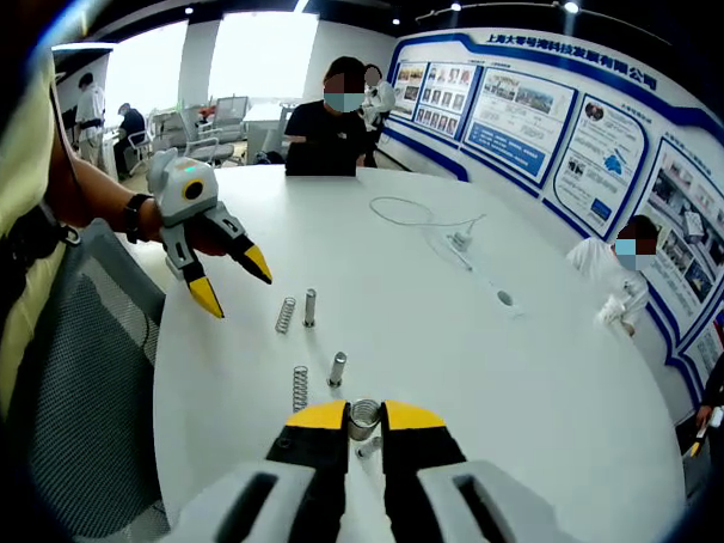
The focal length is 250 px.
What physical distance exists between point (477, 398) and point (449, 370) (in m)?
0.056

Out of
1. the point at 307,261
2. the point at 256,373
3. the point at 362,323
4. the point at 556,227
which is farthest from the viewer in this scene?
the point at 556,227

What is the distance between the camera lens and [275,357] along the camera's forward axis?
0.272 meters

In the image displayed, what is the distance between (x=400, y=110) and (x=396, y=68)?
39.17 inches

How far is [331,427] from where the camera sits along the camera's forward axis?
7.5cm

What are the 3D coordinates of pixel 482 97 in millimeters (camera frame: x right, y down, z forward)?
(1322, -1970, 2081)

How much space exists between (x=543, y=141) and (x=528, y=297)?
6.763 feet

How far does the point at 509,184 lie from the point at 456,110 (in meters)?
1.242

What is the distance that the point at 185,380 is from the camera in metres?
0.215

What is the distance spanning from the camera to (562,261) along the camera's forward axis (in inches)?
27.96

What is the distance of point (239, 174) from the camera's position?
0.676 m

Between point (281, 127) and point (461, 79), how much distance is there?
2.465 m

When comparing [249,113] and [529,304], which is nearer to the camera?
[529,304]

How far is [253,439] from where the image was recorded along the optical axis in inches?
7.54

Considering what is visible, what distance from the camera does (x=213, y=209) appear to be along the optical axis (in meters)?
0.267

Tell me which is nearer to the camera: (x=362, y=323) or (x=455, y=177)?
(x=362, y=323)

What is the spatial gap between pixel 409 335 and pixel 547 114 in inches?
96.06

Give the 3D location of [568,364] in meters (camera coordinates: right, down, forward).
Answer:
(0.399, 0.174, 0.340)

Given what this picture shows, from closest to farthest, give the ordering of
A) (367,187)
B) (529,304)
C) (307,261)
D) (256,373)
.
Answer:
(256,373), (307,261), (529,304), (367,187)

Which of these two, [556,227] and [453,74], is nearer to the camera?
[556,227]

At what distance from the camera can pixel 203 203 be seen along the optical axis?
247 millimetres

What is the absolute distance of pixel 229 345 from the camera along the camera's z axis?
0.268 m

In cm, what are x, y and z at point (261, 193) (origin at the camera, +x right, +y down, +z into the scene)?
(-25.9, -20.3, 58.9)
